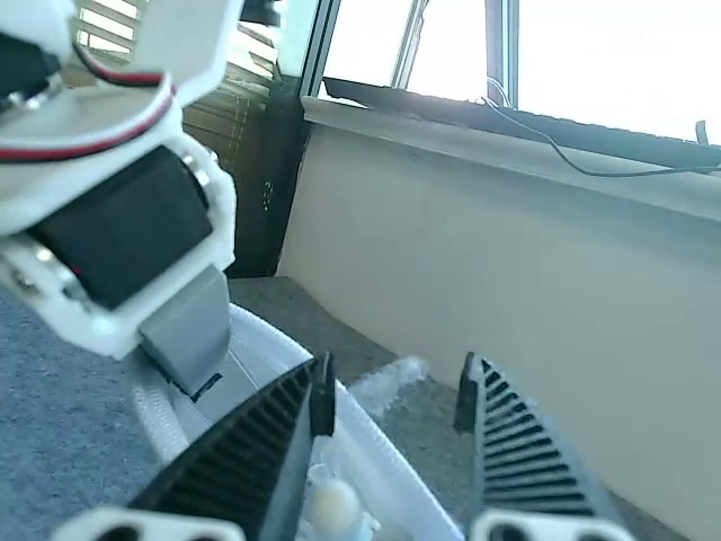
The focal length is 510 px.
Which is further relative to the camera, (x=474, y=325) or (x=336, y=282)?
(x=336, y=282)

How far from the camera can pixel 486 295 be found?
53.2cm

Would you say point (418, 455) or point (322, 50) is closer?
point (418, 455)

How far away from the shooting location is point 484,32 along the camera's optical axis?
0.662 m

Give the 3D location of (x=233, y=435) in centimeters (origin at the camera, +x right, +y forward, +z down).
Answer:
(-2.6, 9.5, 3.1)

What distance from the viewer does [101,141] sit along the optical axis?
0.098m

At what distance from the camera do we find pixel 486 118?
0.475 meters

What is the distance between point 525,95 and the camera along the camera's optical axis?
2.153 feet

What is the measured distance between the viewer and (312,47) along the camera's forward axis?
67.5 cm

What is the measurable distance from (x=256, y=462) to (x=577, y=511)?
0.054m

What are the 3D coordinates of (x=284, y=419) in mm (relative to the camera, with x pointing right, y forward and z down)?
(-18, 102, 30)

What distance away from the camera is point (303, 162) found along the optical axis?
0.721 metres

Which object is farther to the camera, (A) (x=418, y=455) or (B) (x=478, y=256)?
(B) (x=478, y=256)

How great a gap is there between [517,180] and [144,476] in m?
0.399

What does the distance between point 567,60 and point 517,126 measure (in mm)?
229

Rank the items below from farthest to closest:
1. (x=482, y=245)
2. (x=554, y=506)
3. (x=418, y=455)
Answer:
(x=482, y=245) > (x=418, y=455) > (x=554, y=506)

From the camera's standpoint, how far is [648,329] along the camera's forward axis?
43.1cm

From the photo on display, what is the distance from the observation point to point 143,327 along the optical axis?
0.389ft

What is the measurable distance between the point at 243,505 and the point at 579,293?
0.440 meters

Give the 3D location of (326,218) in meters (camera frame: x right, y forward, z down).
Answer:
(-0.066, 0.693, -0.072)

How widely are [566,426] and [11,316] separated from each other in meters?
0.512

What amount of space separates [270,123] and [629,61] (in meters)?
0.443

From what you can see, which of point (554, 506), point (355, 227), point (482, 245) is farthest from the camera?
point (355, 227)
